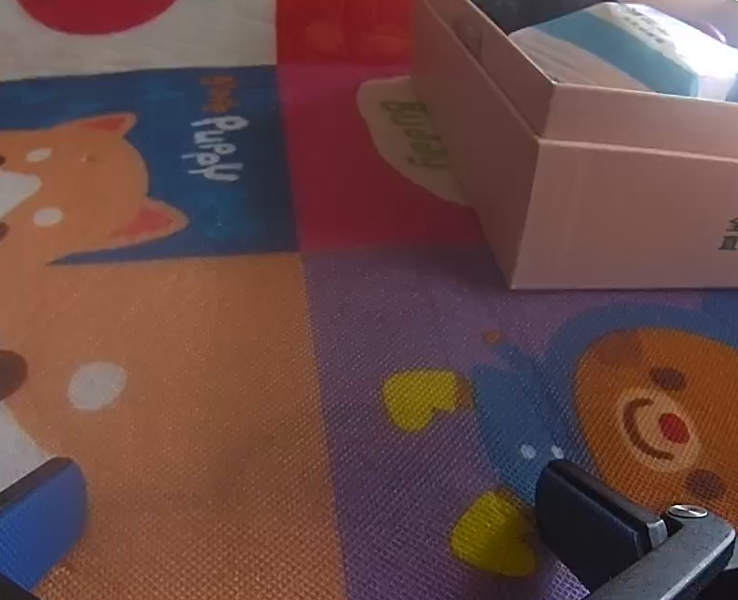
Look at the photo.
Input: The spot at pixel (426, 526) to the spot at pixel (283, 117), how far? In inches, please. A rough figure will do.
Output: Roughly 9 in
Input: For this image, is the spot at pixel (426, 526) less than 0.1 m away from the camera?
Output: No
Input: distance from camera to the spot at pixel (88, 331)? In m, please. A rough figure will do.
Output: Roughly 0.19 m
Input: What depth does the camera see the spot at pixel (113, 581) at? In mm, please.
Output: Roughly 132 mm
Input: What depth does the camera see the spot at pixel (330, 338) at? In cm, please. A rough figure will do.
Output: Roughly 20 cm
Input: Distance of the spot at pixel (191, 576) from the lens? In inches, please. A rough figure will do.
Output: Roughly 5 in
